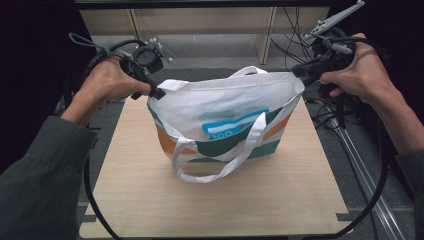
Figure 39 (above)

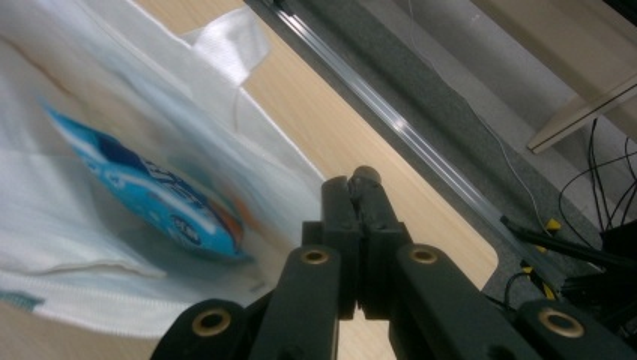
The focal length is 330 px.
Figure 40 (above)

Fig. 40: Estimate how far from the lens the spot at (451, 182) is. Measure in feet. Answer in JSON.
{"value_ft": 4.6}
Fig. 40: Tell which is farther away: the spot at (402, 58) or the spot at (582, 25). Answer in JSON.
{"value": "spot at (402, 58)"}
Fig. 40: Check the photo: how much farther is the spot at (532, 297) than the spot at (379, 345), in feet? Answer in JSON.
{"value_ft": 2.7}
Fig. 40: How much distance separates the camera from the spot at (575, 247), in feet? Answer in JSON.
{"value_ft": 4.1}
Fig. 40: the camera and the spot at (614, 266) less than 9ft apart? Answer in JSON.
{"value": true}
